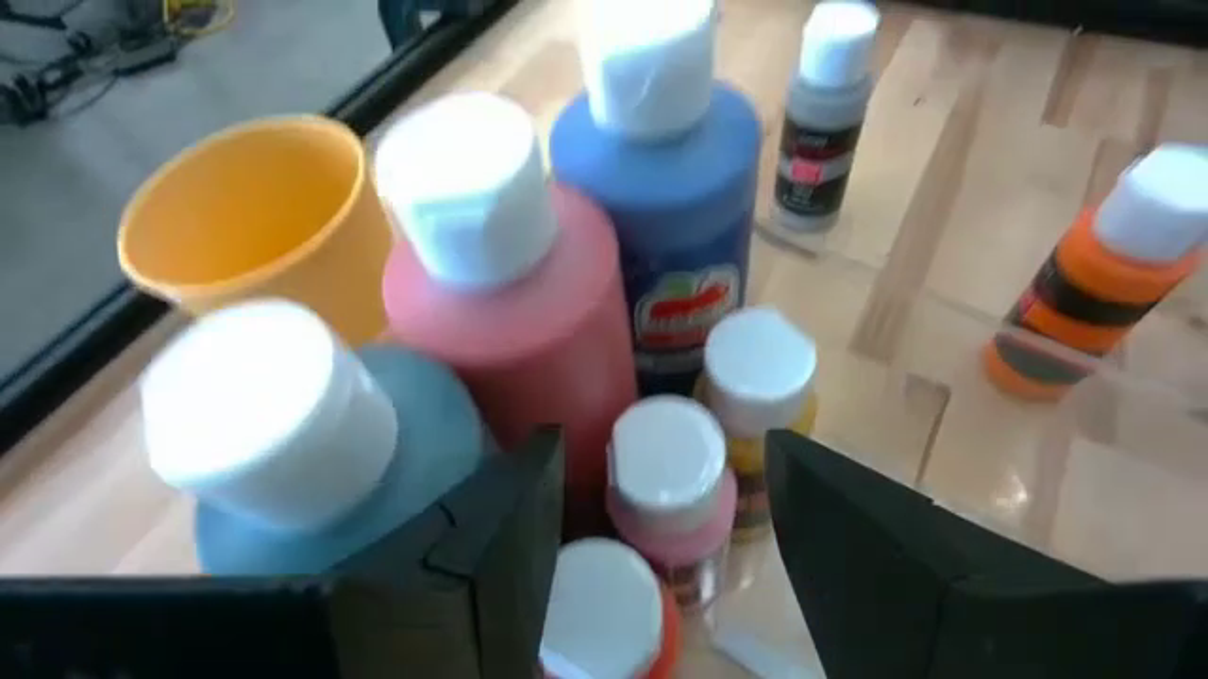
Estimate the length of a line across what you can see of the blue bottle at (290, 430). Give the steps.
True size ≈ 4.4 cm
Endpoints: (177, 487), (432, 360)
Apparent size = sqrt((432 - 177)^2 + (487 - 360)^2) = 285 px
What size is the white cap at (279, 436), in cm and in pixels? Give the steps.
True size ≈ 3.4 cm
Endpoints: (179, 336), (351, 508)
Apparent size = sqrt((351 - 179)^2 + (508 - 336)^2) = 243 px
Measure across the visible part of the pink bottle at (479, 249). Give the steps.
True size ≈ 7.7 cm
Endpoints: (387, 131), (612, 421)
Apparent size = sqrt((612 - 387)^2 + (421 - 131)^2) = 367 px
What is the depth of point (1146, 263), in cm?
17.8
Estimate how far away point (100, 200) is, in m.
1.823
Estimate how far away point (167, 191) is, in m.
0.209
